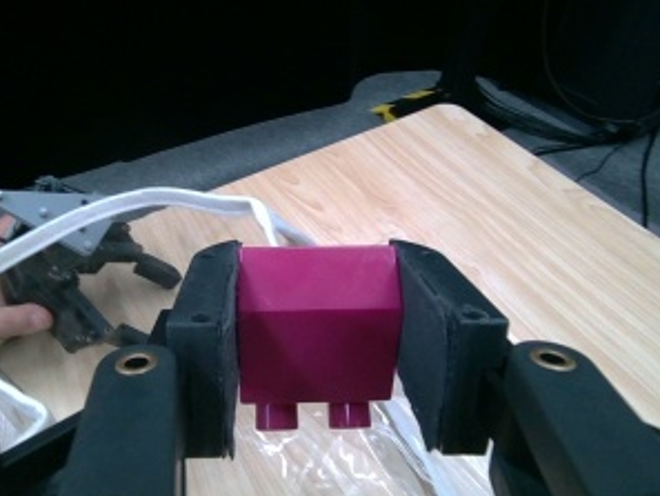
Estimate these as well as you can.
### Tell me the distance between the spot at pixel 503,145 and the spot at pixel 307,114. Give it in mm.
1107 mm

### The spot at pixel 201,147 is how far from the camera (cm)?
147.7 cm

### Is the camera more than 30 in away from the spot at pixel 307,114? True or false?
true

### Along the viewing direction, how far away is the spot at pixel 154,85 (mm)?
1278 mm

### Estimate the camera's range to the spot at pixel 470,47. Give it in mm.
1507 mm

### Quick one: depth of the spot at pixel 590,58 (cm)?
153.0 cm

